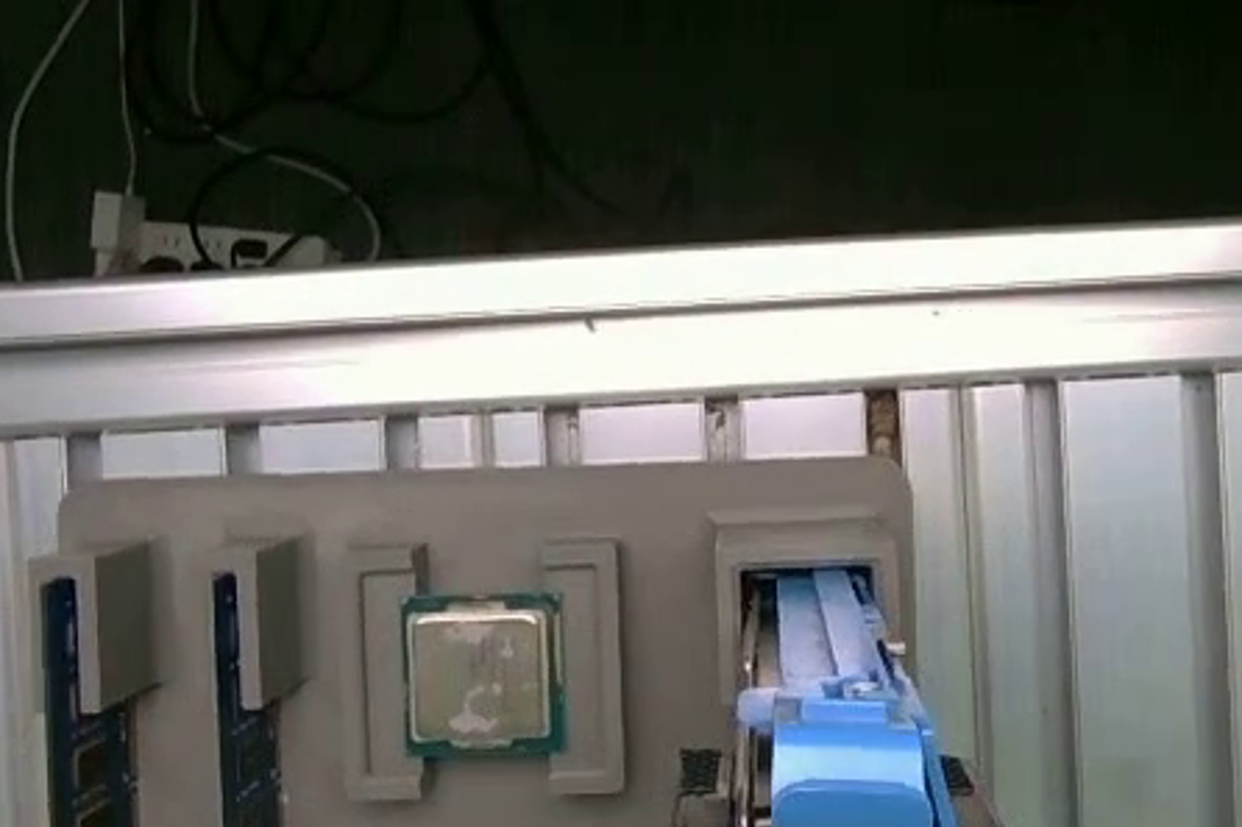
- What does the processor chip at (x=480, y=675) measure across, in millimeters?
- 36 millimeters.
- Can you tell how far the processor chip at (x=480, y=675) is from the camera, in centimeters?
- 25.6 centimeters.
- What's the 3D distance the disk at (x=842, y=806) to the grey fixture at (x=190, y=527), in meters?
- 0.211 meters.
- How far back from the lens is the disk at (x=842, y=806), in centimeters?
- 11.7 centimeters.
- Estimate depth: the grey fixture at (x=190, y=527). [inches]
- 10.5 inches.
